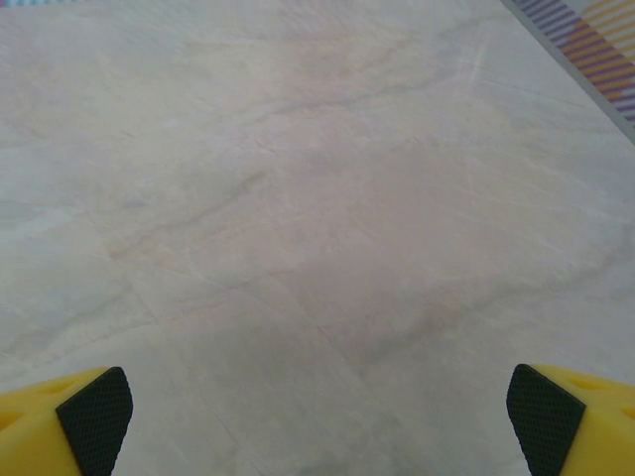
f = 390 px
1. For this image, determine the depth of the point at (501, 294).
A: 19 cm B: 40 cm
A
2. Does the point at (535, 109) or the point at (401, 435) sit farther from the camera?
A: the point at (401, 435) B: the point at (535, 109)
B
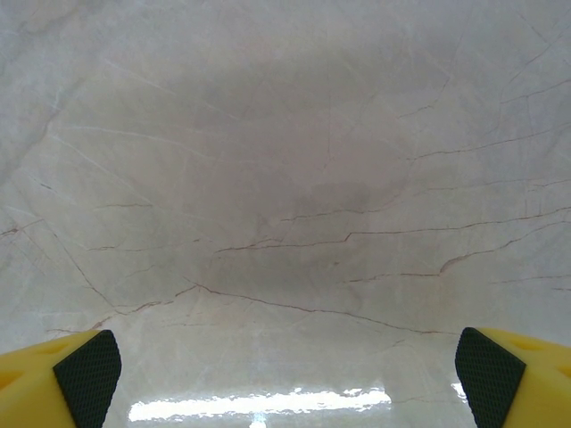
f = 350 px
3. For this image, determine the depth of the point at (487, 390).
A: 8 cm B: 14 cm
A
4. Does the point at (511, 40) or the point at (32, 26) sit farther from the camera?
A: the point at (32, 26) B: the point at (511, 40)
A
